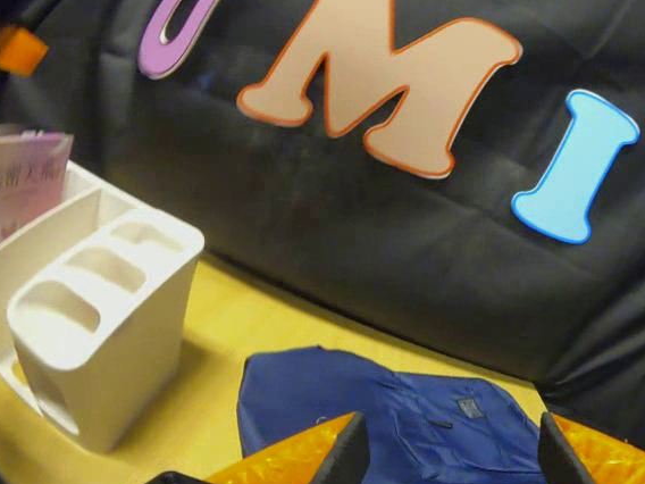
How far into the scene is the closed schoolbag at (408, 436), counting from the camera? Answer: ~38.7 cm
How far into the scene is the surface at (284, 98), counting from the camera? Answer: ~56.7 cm
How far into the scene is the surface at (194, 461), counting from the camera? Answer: ~34.0 cm
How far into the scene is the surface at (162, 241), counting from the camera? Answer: ~36.6 cm
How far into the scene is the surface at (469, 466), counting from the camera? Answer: ~33.6 cm
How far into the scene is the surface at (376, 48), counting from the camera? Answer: ~50.2 cm
